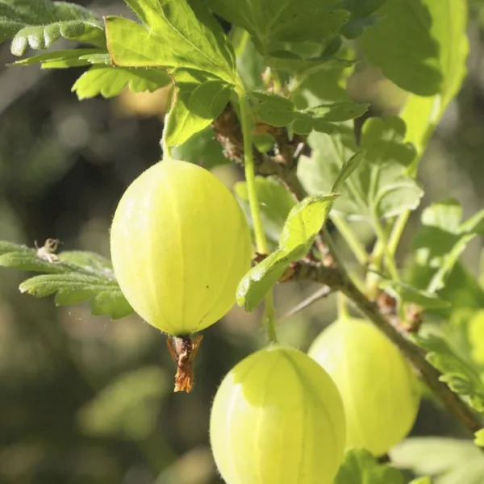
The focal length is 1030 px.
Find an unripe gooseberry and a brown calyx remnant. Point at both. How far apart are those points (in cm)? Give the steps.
Unripe gooseberry: at (180, 247), depth ≈ 12.2 cm
Brown calyx remnant: at (184, 359), depth ≈ 12.9 cm
Gap across the image ≈ 1.4 cm
Depth gap = 12.9 - 12.2 = 0.7 cm
Distance = sqrt(gap across the image^2 + depth gap^2) = sqrt(1.4^2 + 0.7^2) = 1.6 cm
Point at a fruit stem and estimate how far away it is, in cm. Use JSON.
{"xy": [255, 205], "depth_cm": 13.2}
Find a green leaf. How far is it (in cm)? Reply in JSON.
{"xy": [370, 173], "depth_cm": 16.6}
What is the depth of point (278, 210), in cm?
16.6
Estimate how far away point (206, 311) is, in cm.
12.5
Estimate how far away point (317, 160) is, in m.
0.167
